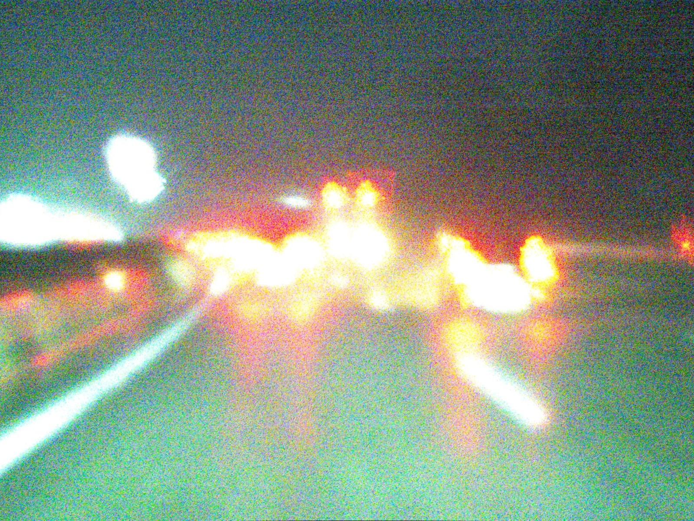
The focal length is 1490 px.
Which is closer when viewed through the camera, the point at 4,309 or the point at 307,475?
the point at 307,475

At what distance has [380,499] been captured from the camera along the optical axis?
8714 millimetres

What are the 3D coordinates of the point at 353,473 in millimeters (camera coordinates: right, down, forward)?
(43, 1348, 9502)

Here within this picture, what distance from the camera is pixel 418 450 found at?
1048 cm

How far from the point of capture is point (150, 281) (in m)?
36.7

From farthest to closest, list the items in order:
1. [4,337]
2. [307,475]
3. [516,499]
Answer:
[4,337], [307,475], [516,499]

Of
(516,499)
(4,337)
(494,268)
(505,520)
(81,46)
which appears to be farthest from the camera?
(81,46)

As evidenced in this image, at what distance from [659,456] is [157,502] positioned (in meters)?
3.73

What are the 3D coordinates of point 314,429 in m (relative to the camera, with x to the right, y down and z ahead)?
(-0.25, 1.32, 11.69)

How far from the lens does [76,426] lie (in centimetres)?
1214

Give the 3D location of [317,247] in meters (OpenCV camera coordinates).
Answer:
(-0.70, -0.30, 34.68)

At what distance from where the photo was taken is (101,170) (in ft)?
119

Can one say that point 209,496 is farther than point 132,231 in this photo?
No

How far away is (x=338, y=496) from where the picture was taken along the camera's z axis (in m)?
8.62

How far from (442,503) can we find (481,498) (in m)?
0.24

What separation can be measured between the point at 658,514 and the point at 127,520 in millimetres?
2909

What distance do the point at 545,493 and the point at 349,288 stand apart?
2622cm

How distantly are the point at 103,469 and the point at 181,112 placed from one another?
2748cm

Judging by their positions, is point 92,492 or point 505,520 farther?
point 92,492

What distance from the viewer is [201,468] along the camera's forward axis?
978 cm

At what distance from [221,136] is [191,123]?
803mm

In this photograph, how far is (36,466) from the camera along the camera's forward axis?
10.0 metres

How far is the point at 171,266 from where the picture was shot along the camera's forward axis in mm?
36546
